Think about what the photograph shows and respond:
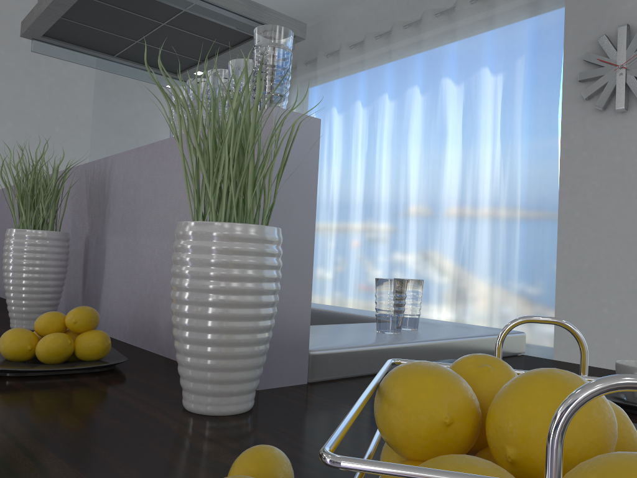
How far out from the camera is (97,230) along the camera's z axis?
4.69ft

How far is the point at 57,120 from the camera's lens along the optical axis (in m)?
3.85

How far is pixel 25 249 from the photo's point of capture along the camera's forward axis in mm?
1322

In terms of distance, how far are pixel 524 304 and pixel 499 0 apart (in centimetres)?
214

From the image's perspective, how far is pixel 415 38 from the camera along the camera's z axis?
458cm

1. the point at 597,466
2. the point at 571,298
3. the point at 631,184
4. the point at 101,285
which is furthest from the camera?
the point at 571,298

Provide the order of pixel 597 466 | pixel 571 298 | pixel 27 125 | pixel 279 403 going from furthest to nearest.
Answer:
1. pixel 27 125
2. pixel 571 298
3. pixel 279 403
4. pixel 597 466

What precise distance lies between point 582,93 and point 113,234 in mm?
3014

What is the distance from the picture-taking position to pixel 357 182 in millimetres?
4962

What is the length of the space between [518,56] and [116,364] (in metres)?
3.71

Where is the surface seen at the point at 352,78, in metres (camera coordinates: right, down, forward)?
(0.31, -1.48, 5.08)

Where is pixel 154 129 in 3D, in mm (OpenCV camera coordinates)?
(-1555, -1042, 5234)

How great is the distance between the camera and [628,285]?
10.2 ft

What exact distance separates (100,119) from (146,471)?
4904 mm

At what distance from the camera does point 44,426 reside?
63 centimetres

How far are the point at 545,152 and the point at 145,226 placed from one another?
121 inches

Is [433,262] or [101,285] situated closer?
[101,285]

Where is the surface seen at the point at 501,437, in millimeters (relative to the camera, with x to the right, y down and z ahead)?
(79, 86, 240)

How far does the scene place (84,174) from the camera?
5.06 feet

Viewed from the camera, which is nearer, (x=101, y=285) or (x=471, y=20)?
(x=101, y=285)

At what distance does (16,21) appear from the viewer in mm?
3685

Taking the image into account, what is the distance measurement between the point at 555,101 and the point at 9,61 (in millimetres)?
3602
